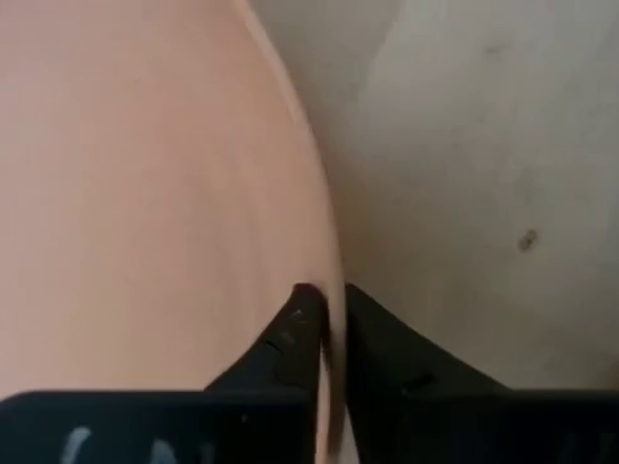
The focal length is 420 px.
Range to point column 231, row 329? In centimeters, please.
13.0 cm.

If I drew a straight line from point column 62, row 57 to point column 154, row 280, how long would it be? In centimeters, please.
7.9 cm.

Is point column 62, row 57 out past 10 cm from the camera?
Yes.

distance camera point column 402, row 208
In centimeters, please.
12.1 cm.

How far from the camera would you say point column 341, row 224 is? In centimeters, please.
12.5 cm.

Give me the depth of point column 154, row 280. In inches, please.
5.3 in.

